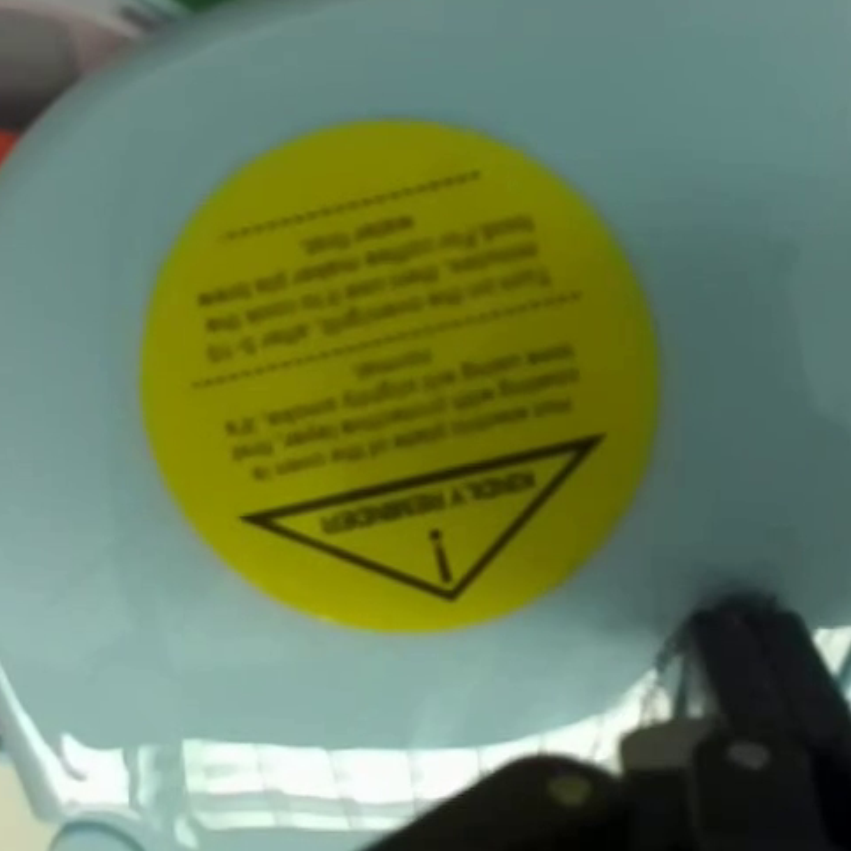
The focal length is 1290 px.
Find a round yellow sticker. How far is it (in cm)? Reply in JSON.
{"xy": [397, 330], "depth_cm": 15.9}
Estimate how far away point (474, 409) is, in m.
0.162
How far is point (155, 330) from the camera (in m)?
0.160
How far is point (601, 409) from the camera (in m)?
0.163
